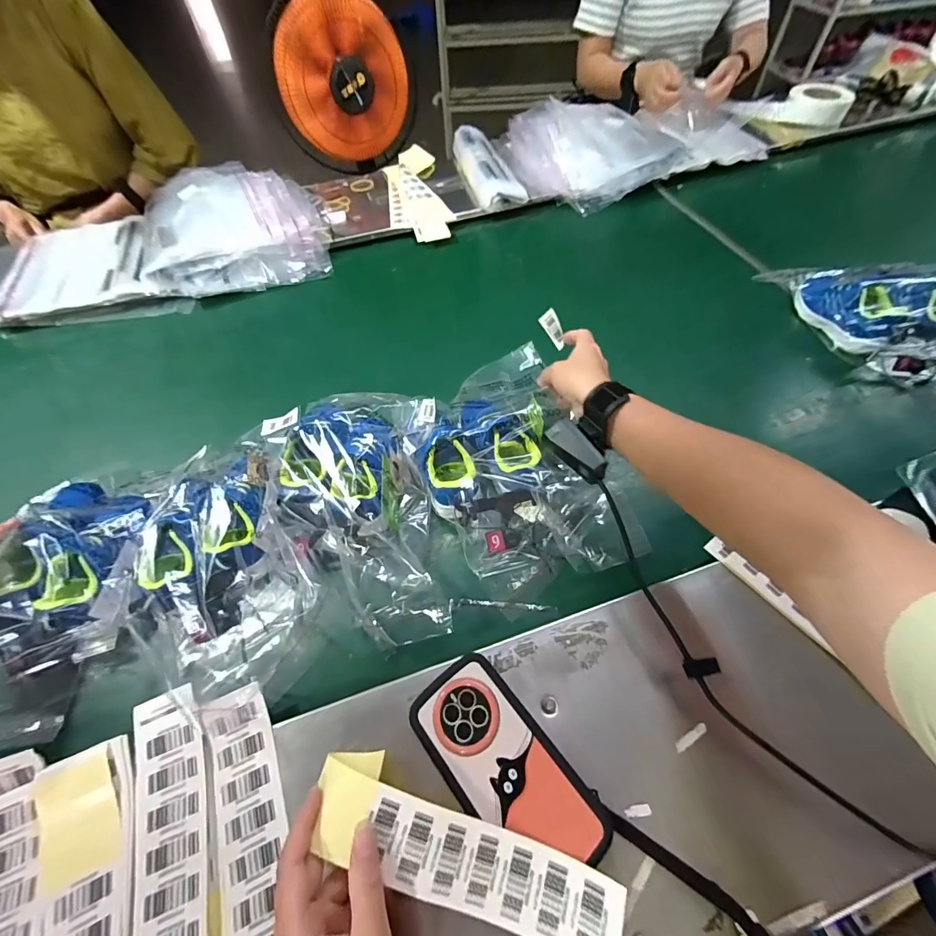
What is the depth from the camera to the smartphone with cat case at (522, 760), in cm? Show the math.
Edges: (439, 675), (593, 866)
Real size across the view ≈ 19.4 cm
Size in pixels = sqrt((593 - 439)^2 + (866 - 675)^2) = 245 px
Focal length ≈ 420 px
Distance = focal length * real size / size in pixels = 420 * 19.4 / 245 = 33.3 cm
